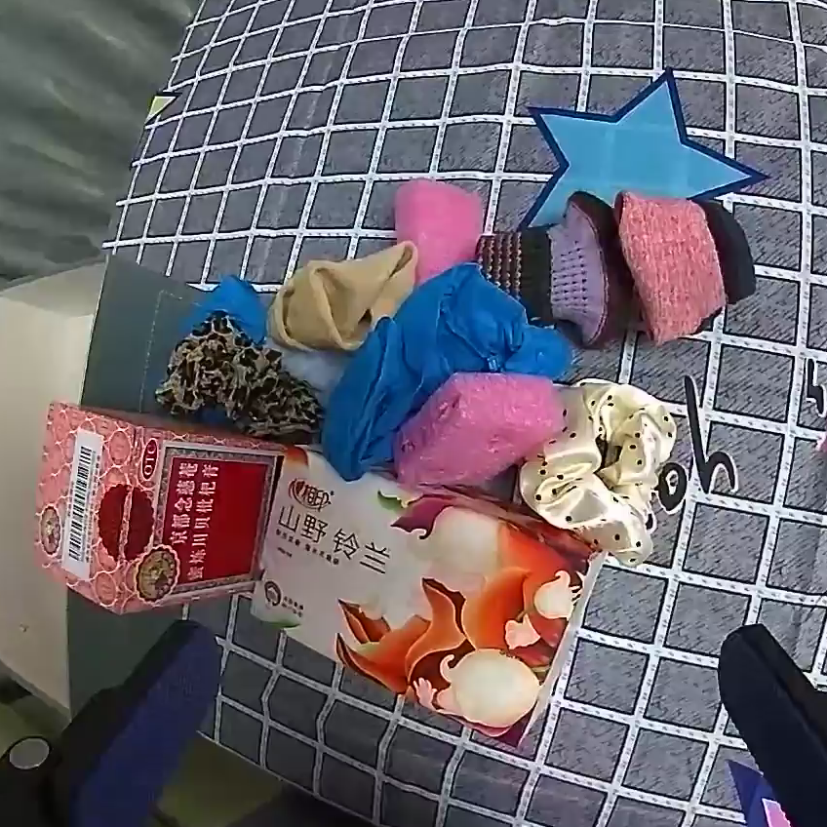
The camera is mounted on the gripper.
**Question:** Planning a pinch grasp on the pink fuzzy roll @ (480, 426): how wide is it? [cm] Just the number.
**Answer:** 6.6

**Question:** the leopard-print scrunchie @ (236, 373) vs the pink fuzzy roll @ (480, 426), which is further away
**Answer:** leopard-print scrunchie

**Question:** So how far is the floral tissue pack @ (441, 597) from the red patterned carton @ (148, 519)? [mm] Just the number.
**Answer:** 123

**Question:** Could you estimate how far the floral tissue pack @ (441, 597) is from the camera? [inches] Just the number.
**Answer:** 9.5

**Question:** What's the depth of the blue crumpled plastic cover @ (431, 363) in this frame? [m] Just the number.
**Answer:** 0.241

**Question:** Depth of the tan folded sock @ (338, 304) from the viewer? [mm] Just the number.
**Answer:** 265

